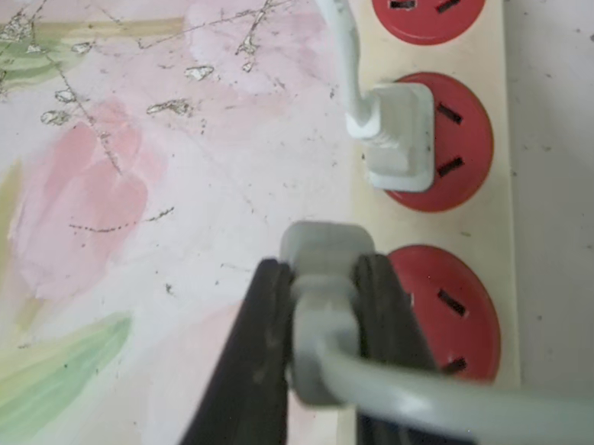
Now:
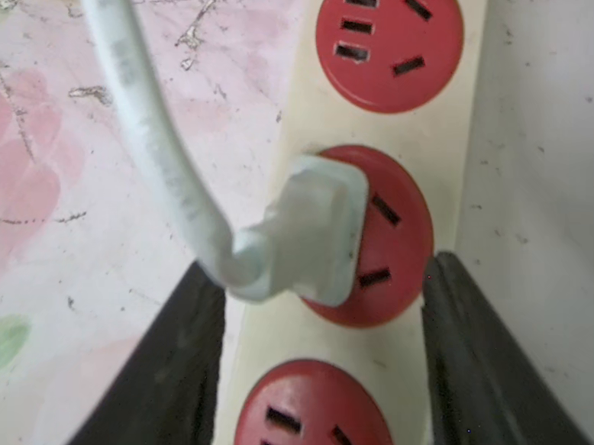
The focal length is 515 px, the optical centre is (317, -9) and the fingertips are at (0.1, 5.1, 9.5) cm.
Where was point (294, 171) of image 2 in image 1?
[375, 87]
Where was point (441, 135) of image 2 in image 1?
[483, 51]
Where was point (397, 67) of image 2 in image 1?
[440, 7]
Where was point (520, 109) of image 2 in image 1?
[526, 49]
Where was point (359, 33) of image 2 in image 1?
out of view
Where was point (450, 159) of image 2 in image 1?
[493, 68]
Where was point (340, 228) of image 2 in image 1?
[417, 128]
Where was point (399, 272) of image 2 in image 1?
[469, 157]
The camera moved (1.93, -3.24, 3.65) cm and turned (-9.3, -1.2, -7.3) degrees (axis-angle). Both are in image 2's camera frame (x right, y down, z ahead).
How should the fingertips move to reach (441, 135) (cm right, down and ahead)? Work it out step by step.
Match in image 1: (483, 51)
Lens distortion: small
With the camera's turn undone = (483, 51) rotated by (9.3, 1.2, 7.3) degrees = (490, -11)
Shift in y = -11 - 135 = -146 px
Pixels from centre = -11 - (-9) = -2 px
Depth = (focal length * move down - pixels from centre * move ahead) / shift = (515 * (-3.24) - (-2) * 3.65) / (-146) = (-1668.6 - (-7.3)) / (-146) = -1661.3 / (-146) = 11.4 cm
Right of the camera: about 2.8 cm
Down from the camera: about 3.0 cm
Offset = (right, down, depth) - fingertips = (2.8, 3.0, 11.4) - (0.1, 5.1, 9.5) = (2.7, -2.1, 1.9) cm
Between the fingers? no
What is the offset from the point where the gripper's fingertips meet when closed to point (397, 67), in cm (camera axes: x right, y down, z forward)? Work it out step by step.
Match in image 1: (440, 7)
Lens distortion: small
With the camera's turn undone = (440, 7) rotated by (9.3, 1.2, 7.3) degrees = (454, -60)
Shift in y = -60 - 67 = -127 px
Pixels from centre = -60 - (-9) = -51 px
Depth = (focal length * move down - pixels from centre * move ahead) / shift = (515 * (-3.24) - (-51) * 3.65) / (-127) = (-1668.6 - (-186.15)) / (-127) = -1482.45 / (-127) = 11.7 cm
Right of the camera = (x - centre x) * depth / focal length = (397 - 317) * 11.7 / 515 = 1.8 cm
Down from the camera = (y - centre y) * depth / focal length = (67 - (-9)) * 11.7 / 515 = 1.7 cm
Offset = (right, down, depth) - fingertips = (1.8, 1.7, 11.7) - (0.1, 5.1, 9.5) = (1.7, -3.4, 2.2) cm
Between the fingers? no
